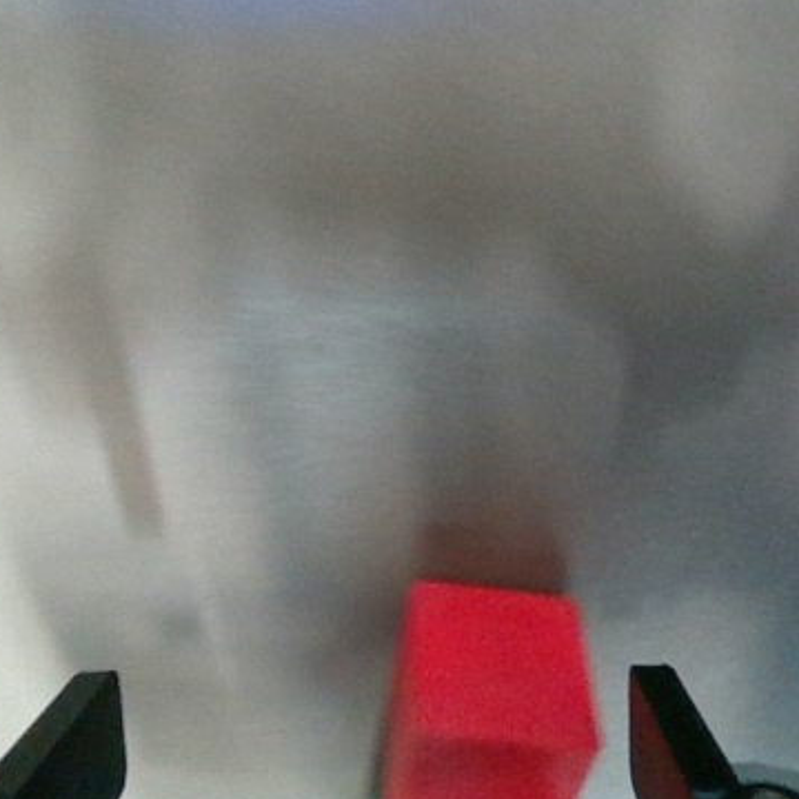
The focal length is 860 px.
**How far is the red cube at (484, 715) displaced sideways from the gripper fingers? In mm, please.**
right by 20 mm

